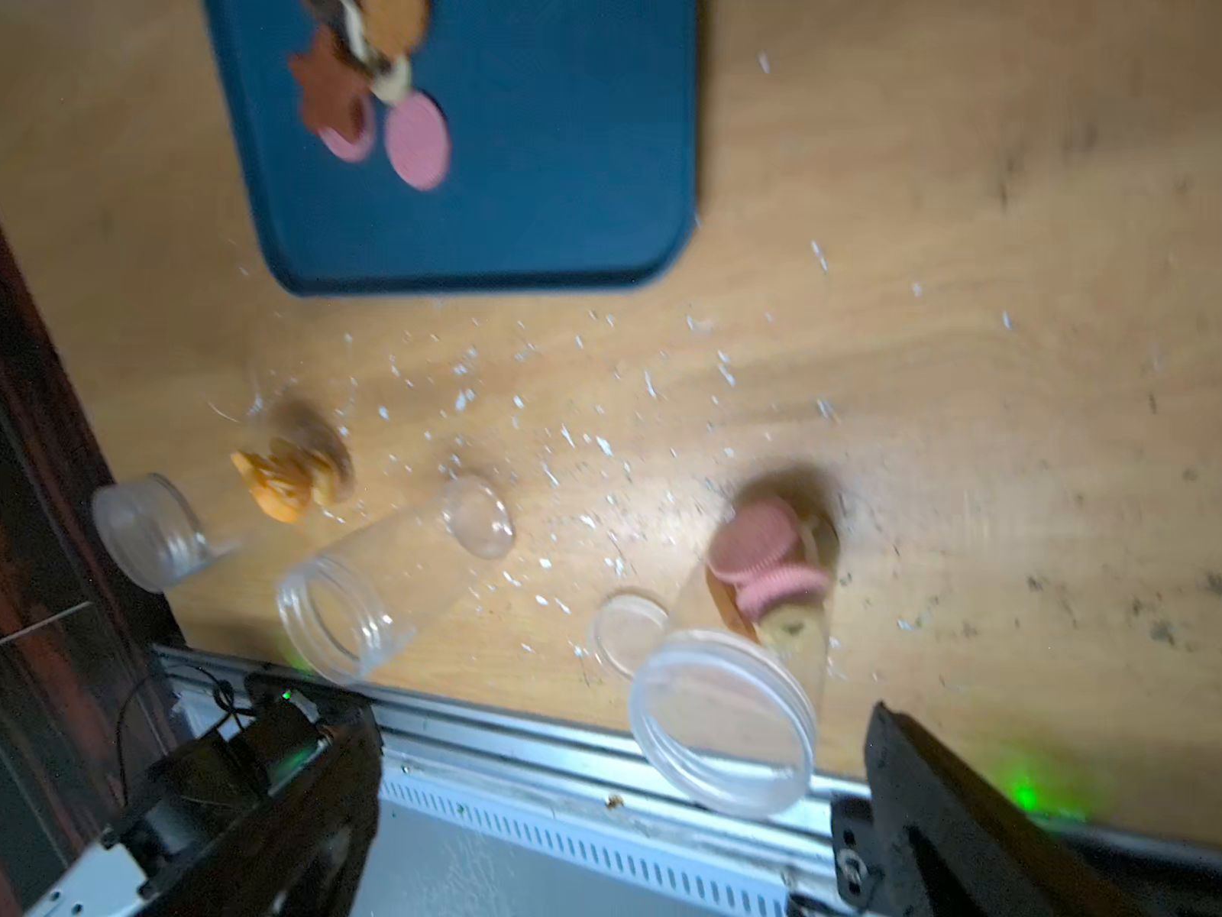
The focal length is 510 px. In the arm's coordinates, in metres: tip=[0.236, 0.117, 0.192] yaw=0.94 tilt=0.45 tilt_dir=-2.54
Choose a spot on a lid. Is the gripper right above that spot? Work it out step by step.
Lid: at (723, 717)
Going straight down, the gripper lands at: (777, 451)
Offset right in the image ≈ 0.005 m (as if seen from straight overhead; perspective puts the point's pixel left of the landing spot)
Offset up in the image ≈ -0.051 m
Image right, in the arm's axes = (cos(yaw), sin(yaw)) = (cos(0.94), sin(0.94)) = (0.590, 0.808)
Image up, in the arm's axes = (-sin(yaw), cos(yaw)) = (-0.808, 0.590)
Move = offset right × image right + offset up × image up = 0.005 × (0.590, 0.808) + (-0.051) × (-0.808, 0.590) = (0.044, -0.026) m
Goal = tip + move = (0.236, 0.117) + (0.044, -0.026) = (0.280, 0.091) m
Length of the move = √(0.044² + (-0.026)²) = 0.051 m
Lined up (within 0.02 m)? 0.051 ≥ 0.02, so no
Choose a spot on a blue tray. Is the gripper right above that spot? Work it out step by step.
Blue tray: at (560, 84)
Going straight down, the gripper lands at: (777, 451)
Offset right in the image ≈ -0.114 m
Offset up in the image ≈ 0.158 m
Image right, in the arm's axes = (cos(yaw), sin(yaw)) = (cos(0.94), sin(0.94)) = (0.590, 0.808)
Image up, in the arm's axes = (-sin(yaw), cos(yaw)) = (-0.808, 0.590)
Move = offset right × image right + offset up × image up = -0.114 × (0.590, 0.808) + 0.158 × (-0.808, 0.590) = (-0.195, 0.001) m
Goal = tip + move = (0.236, 0.117) + (-0.195, 0.001) = (0.041, 0.118) m
Length of the move = √((-0.195)² + 0.001²) = 0.195 m
Lined up (within 0.02 m)? 0.195 ≥ 0.02, so no
